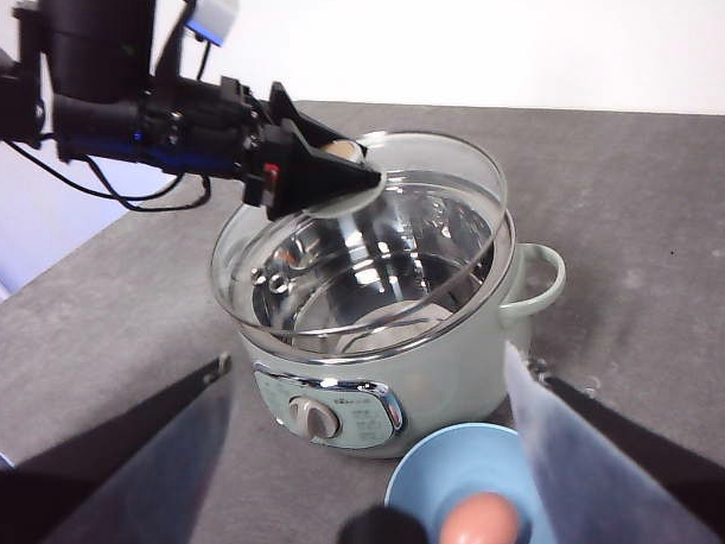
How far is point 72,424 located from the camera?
56.9cm

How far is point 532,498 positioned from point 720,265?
1.013 ft

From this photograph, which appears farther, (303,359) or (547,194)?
(547,194)

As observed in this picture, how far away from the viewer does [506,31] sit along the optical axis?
2.550ft

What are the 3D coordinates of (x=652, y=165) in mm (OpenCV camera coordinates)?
(353, -130, 646)

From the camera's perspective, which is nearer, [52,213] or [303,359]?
[303,359]

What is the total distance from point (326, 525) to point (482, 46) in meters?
0.703

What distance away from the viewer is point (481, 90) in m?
0.870

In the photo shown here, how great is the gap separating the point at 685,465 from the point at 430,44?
0.877m

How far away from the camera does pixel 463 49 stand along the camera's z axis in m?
0.836

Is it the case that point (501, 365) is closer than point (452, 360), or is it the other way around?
point (452, 360)

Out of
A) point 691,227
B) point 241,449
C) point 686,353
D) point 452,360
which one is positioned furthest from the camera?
point 691,227

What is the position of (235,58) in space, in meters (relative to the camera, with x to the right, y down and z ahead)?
(-0.262, -0.441, 1.113)

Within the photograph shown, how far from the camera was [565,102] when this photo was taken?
80.3 centimetres

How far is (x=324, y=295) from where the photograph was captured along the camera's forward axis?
0.510 metres

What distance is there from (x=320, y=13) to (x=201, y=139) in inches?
27.31

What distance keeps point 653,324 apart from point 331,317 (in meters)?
0.293

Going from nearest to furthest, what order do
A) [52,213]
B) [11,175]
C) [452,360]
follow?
[452,360] → [11,175] → [52,213]

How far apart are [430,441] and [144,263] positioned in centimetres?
55.6

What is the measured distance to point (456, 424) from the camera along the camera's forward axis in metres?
0.401

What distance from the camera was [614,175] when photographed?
2.143ft

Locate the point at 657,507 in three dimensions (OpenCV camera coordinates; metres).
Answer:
(0.042, 0.034, 0.077)

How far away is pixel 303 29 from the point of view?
0.975m
